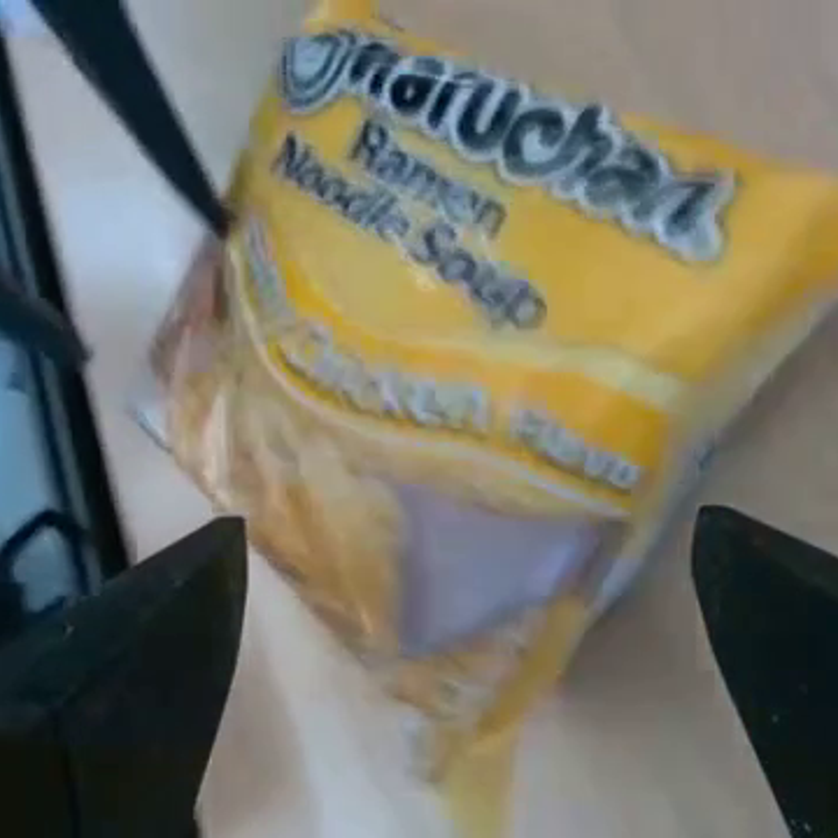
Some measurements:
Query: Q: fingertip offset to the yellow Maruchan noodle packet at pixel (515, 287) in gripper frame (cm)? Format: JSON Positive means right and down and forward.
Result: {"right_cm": 0.7, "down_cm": -3.6, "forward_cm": 1.2}
